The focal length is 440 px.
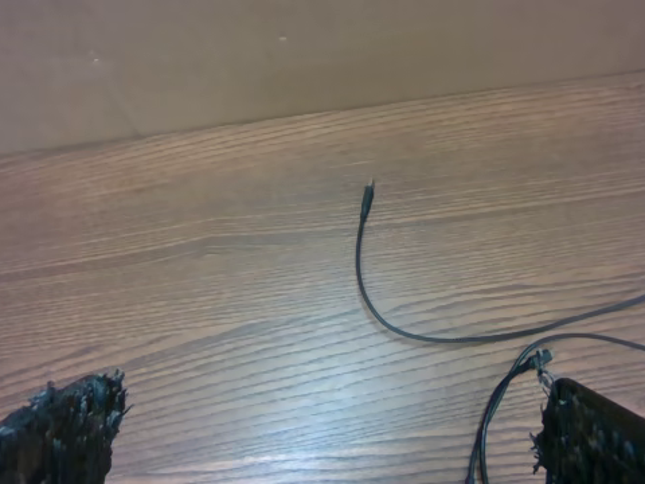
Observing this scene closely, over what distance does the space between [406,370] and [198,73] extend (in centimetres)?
37.3

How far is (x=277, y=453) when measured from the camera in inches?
15.01

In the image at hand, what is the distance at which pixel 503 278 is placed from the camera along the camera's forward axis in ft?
1.42

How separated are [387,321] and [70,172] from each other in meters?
0.41

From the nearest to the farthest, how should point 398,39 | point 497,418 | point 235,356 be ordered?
point 497,418
point 235,356
point 398,39

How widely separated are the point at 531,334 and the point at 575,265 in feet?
0.29

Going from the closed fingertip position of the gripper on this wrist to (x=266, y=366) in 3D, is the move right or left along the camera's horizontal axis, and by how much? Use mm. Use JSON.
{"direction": "left", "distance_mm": 55}

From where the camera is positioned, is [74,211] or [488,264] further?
[74,211]

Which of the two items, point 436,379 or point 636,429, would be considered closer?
point 636,429

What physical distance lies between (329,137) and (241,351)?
0.27 metres

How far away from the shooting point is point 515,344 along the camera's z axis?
40.5cm

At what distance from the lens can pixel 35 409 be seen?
7.4cm

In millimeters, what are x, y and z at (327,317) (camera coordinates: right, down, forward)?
(5, 74, 430)

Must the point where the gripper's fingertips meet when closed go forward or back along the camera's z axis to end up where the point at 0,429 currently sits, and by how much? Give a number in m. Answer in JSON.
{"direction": "back", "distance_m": 0.027}

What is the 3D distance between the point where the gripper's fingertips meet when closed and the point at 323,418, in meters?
0.32

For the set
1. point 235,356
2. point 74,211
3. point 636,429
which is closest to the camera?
point 636,429

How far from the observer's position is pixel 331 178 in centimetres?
49.8

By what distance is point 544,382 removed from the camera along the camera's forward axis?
388 millimetres

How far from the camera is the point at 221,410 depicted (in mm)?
400

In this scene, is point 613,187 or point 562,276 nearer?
point 562,276

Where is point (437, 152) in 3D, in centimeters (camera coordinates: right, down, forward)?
(13.4, -10.4, 50.2)

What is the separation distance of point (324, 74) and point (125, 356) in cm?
36.2

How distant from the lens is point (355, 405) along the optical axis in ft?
1.29

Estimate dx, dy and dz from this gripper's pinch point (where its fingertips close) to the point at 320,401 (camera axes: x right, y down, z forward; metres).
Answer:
(-0.004, 0.110, 0.302)

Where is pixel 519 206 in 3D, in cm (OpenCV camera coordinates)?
(21.4, -3.9, 46.5)

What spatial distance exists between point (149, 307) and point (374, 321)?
22.7 cm

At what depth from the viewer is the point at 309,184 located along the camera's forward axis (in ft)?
1.63
